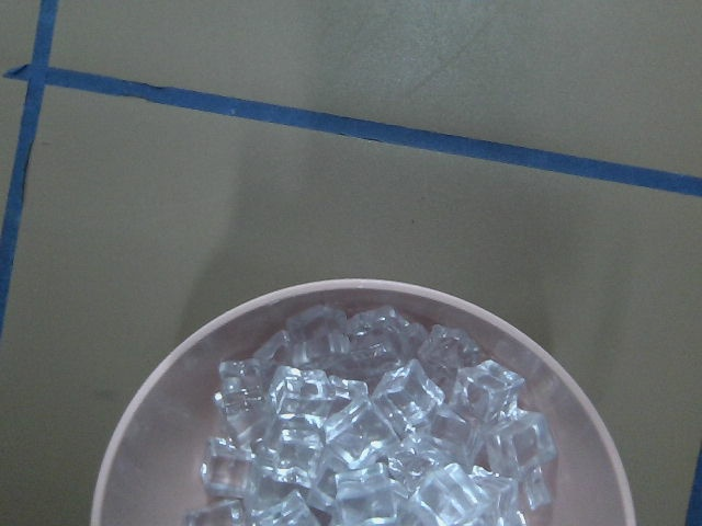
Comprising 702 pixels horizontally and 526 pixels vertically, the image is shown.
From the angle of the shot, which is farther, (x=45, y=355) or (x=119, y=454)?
(x=45, y=355)

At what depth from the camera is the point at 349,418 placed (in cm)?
22.5

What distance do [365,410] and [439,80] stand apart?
17.8 cm

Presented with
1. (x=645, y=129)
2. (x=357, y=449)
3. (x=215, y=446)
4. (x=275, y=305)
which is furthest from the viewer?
(x=645, y=129)

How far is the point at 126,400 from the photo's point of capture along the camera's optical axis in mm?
289

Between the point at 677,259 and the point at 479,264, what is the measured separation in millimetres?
107

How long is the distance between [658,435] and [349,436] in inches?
7.09

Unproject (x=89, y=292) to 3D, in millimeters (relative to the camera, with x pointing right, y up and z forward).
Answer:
(-149, -17, 288)

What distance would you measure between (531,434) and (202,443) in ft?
0.510

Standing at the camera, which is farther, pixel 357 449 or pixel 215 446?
pixel 215 446

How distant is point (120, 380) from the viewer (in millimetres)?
289

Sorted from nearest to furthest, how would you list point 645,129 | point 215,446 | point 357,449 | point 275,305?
point 275,305
point 357,449
point 215,446
point 645,129

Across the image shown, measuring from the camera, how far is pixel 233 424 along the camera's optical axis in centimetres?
24.1

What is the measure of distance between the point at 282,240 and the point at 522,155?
14.0 centimetres

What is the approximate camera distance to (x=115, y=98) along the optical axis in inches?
11.19

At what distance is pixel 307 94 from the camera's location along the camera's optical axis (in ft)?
0.920

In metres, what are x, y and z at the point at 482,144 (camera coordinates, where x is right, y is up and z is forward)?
(0.071, 0.064, 0.277)

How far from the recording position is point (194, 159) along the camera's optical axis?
284 mm

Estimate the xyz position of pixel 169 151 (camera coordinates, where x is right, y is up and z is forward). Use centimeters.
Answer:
(-10.2, 6.1, 28.4)

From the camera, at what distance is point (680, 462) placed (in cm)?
27.8

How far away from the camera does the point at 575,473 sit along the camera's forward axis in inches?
8.36

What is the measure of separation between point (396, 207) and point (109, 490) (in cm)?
18.7

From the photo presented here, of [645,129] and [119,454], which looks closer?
[119,454]
